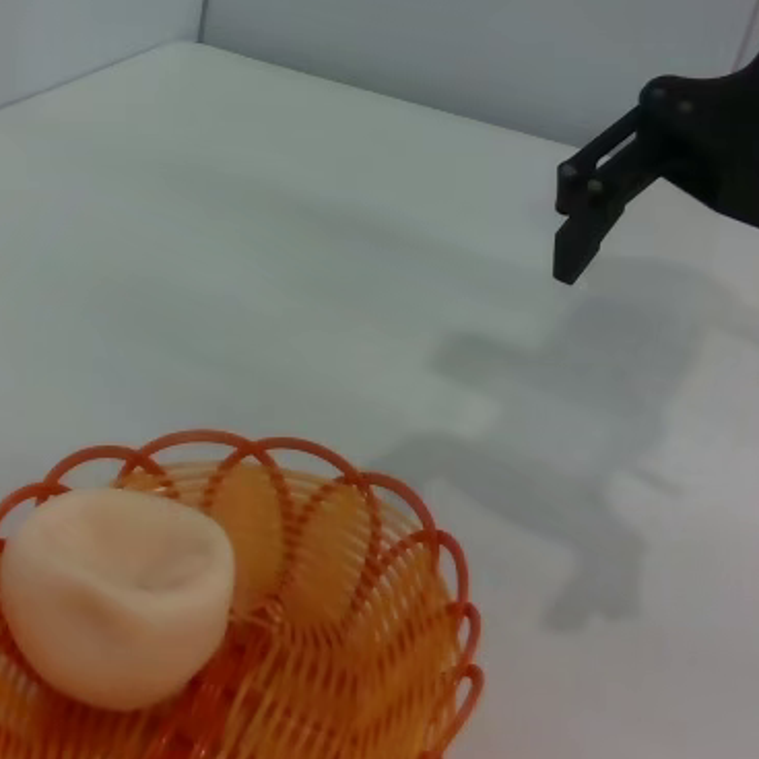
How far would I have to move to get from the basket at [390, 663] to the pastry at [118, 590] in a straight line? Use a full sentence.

The vector from the basket to the pastry has a length of 8.1 cm.

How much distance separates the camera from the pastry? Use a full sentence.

From the lens, the pastry is about 31.5 cm away.

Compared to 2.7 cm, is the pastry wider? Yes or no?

Yes.

